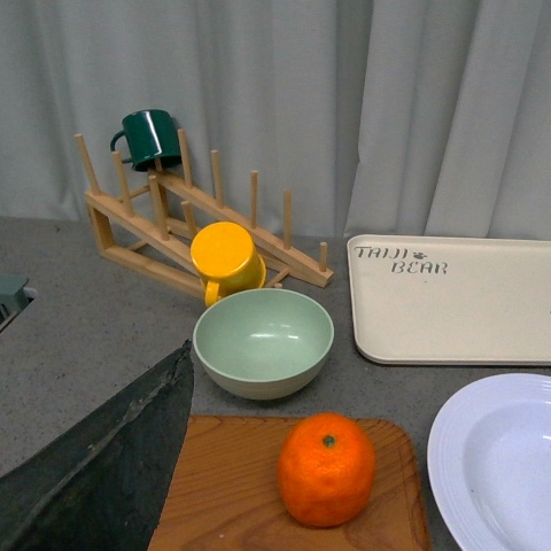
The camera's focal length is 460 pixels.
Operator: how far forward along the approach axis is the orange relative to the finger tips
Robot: About 12.2 centimetres, forward only.
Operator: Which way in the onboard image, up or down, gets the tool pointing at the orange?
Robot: Move the hand down.
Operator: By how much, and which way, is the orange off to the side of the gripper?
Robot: Probably 1.8 centimetres to the left.
